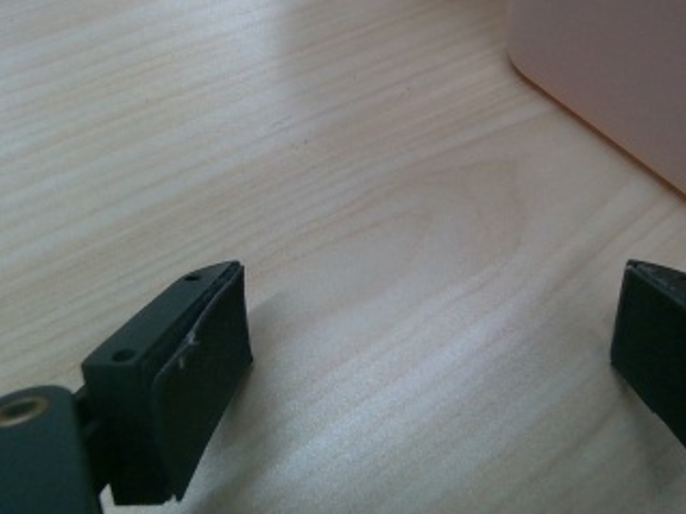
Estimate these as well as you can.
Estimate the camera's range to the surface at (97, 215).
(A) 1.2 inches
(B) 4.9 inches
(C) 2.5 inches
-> (B)
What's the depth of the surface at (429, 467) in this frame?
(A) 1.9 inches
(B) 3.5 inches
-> (B)
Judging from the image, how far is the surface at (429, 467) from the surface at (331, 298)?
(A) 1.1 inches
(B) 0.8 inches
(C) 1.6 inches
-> (C)
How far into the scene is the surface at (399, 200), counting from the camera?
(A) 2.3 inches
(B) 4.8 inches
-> (B)
